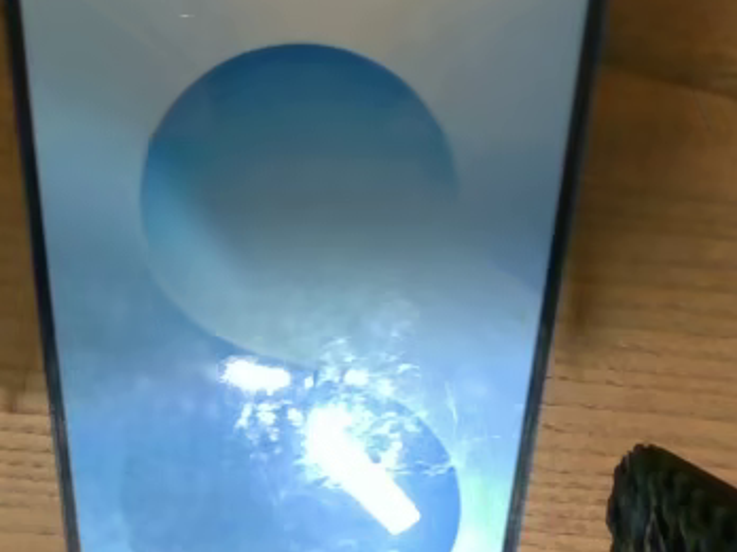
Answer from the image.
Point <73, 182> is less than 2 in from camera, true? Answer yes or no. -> no
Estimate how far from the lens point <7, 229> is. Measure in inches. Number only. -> 3.8
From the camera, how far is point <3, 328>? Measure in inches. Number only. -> 4.1
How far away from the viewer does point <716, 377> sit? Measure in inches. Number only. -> 4.8
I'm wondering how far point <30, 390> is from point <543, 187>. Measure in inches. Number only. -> 3.4
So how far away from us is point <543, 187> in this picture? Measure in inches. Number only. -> 3.8
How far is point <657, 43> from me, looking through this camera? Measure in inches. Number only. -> 3.9
